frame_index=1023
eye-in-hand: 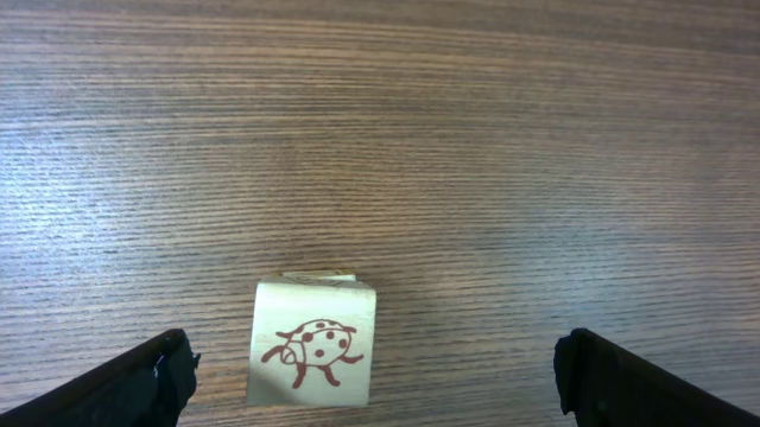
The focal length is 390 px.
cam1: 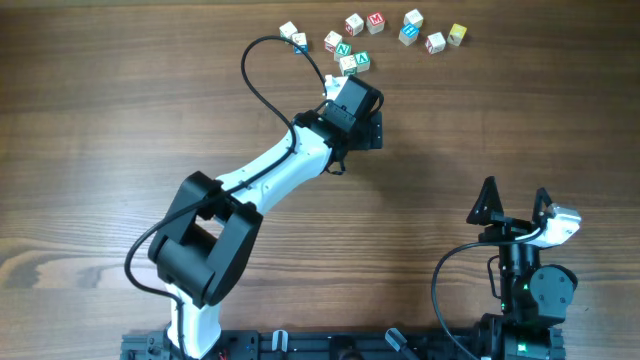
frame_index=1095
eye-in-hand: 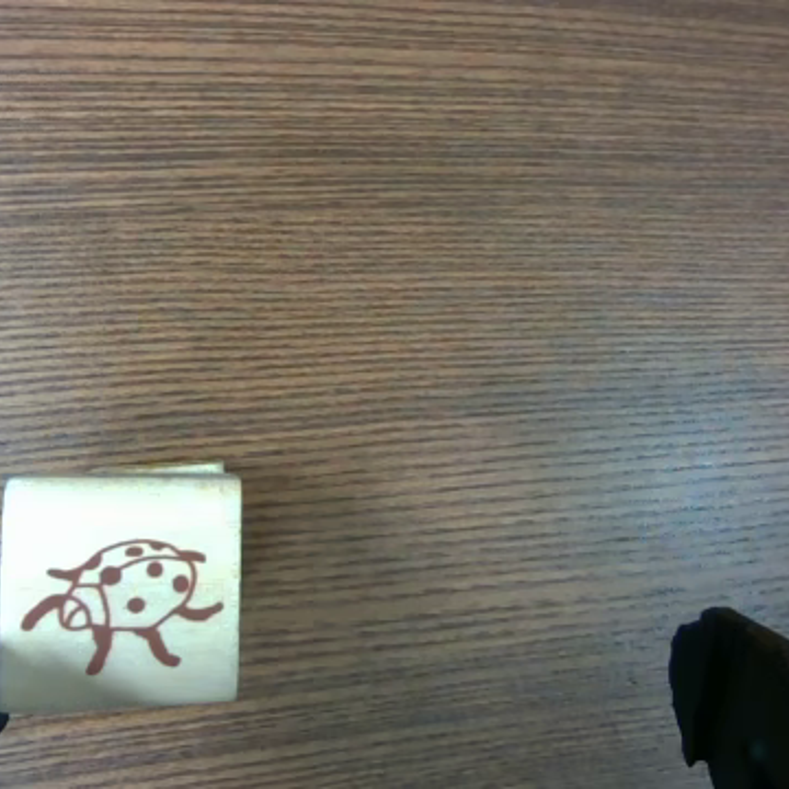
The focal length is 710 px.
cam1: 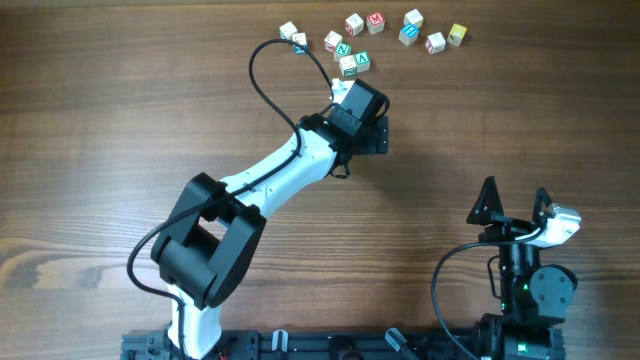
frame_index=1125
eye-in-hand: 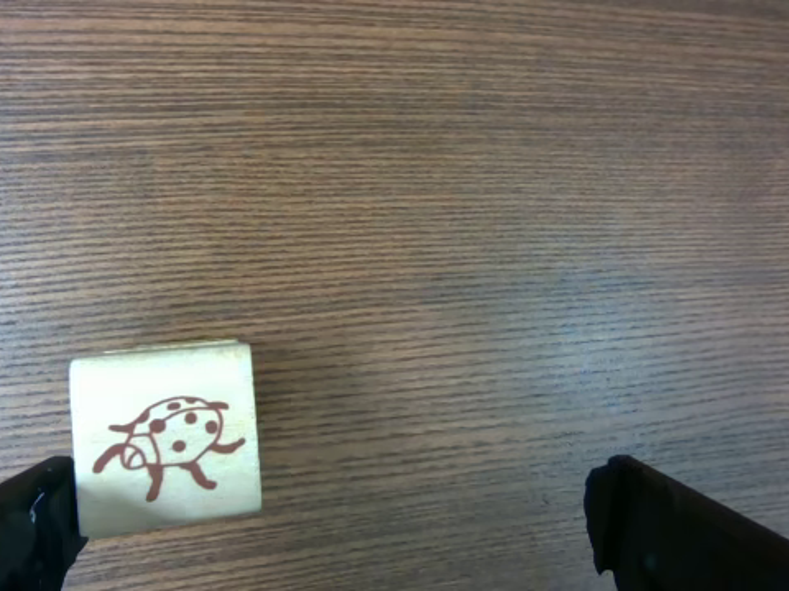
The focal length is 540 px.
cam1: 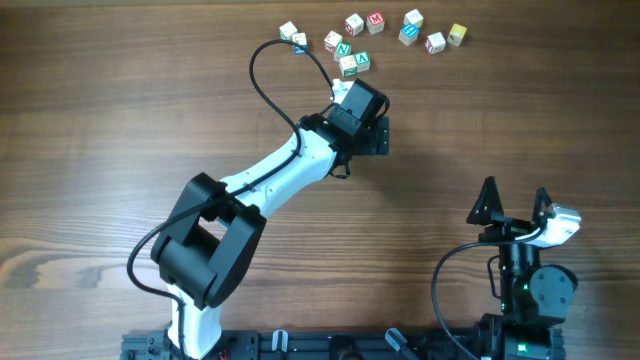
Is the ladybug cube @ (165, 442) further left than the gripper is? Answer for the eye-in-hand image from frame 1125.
Yes

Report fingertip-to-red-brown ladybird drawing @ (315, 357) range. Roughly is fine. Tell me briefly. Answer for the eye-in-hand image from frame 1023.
About 15 millimeters from the red-brown ladybird drawing @ (315, 357).

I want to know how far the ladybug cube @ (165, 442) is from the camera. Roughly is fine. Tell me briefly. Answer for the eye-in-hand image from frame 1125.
The ladybug cube @ (165, 442) sits about 91 millimeters away.

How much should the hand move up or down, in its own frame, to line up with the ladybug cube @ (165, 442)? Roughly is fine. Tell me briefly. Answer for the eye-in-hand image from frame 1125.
The ladybug cube @ (165, 442) is 10 millimeters up.

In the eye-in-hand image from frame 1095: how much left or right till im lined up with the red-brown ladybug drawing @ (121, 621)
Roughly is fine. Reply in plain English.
29 millimeters left to line up with the red-brown ladybug drawing @ (121, 621).

